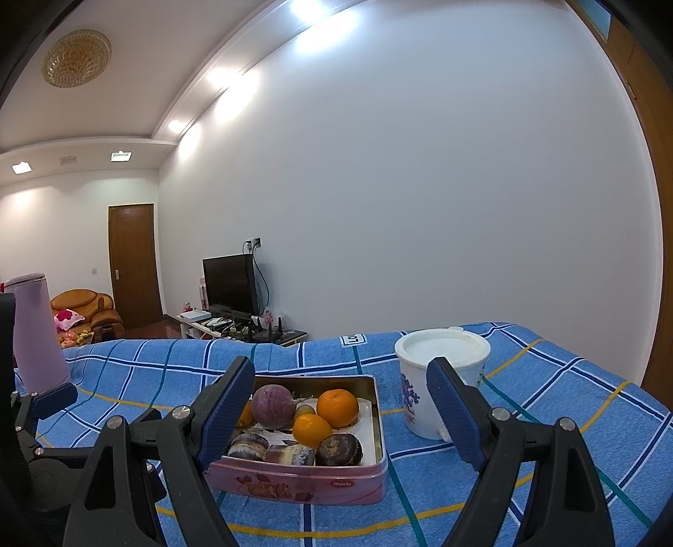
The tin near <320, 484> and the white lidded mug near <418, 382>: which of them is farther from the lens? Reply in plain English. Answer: Looks like the white lidded mug.
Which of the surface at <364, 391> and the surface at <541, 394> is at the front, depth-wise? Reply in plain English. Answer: The surface at <541, 394> is closer.
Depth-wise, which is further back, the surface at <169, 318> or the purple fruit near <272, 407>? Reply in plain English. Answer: Probably the surface at <169, 318>.
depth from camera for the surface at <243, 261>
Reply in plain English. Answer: That's 70.5 inches.
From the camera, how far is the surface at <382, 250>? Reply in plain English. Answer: The depth is 50.8 inches.
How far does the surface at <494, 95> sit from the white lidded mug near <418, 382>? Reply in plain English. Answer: Approximately 51.2 inches.
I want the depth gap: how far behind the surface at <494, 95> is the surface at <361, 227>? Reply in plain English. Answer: The surface at <361, 227> is farther by 22.6 inches.
